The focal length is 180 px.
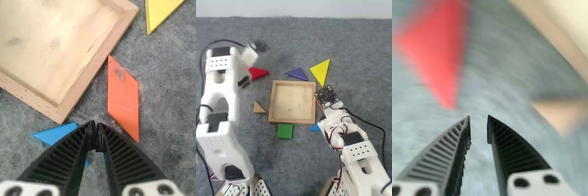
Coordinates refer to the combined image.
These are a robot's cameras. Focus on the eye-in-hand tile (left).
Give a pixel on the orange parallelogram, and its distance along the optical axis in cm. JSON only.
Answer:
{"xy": [123, 96], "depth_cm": 14.8}

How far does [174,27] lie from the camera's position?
17.3cm

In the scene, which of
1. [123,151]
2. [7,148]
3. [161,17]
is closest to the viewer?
[123,151]

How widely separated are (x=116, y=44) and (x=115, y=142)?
3.71 inches

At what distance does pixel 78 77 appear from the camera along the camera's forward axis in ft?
0.492

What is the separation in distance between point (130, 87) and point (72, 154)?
0.075 meters

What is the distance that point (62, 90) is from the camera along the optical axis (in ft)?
0.500

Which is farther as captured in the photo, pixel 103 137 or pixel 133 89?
pixel 133 89

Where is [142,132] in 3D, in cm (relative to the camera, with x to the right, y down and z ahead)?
(3.8, 2.9, 15.5)

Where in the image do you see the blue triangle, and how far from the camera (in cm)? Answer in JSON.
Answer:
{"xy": [58, 134], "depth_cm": 14.1}

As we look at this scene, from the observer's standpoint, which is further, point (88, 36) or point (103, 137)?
point (88, 36)

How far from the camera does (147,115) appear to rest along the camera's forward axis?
15.8 cm

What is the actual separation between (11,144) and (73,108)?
0.053 metres

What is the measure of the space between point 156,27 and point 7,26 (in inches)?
5.01

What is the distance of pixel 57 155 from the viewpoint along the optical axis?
0.305 ft

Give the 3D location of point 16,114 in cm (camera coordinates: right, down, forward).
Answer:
(-6.4, 1.3, 15.0)

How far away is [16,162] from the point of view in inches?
5.66

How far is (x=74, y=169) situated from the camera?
8.7 centimetres

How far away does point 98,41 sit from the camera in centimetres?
16.2
